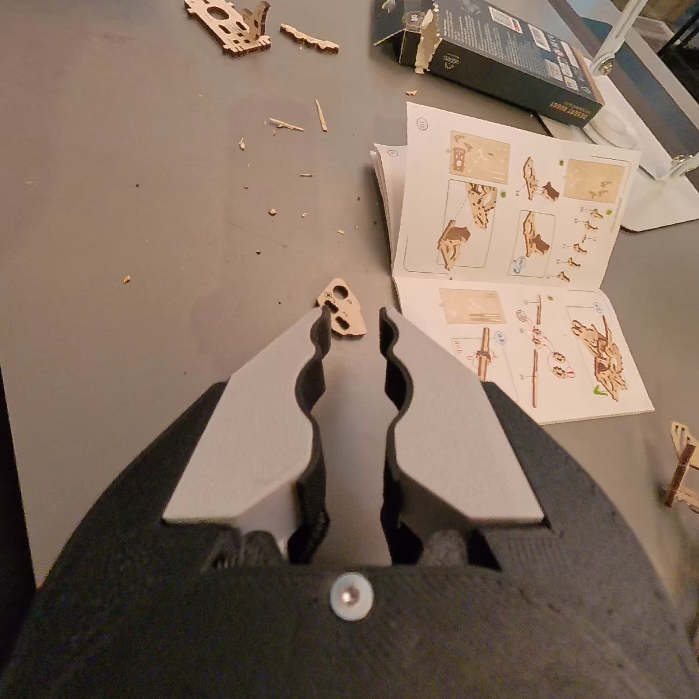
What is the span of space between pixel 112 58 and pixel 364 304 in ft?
0.626

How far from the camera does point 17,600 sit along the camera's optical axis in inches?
4.34

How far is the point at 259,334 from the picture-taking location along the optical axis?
0.539ft

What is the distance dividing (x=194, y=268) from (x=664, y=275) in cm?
35.2

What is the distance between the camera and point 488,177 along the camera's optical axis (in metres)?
0.202

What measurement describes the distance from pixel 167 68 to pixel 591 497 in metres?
0.277

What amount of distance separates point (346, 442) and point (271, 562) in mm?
102

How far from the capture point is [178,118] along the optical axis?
196 millimetres

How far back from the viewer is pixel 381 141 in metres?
0.243

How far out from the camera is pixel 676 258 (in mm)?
307

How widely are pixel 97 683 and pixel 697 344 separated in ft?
1.217

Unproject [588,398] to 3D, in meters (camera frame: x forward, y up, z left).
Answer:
(0.210, -0.029, -0.140)

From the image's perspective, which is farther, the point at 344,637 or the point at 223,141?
the point at 223,141

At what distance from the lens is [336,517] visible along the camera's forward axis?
0.145 meters

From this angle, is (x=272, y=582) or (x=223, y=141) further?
(x=223, y=141)

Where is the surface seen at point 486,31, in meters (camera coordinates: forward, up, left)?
(0.290, 0.258, -0.111)

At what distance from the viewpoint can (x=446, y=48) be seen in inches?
10.71

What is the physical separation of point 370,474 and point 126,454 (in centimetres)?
9.3

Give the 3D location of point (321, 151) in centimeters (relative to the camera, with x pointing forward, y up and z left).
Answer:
(22.1, 12.1, 1.7)

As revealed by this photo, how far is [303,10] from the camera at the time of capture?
0.888 feet
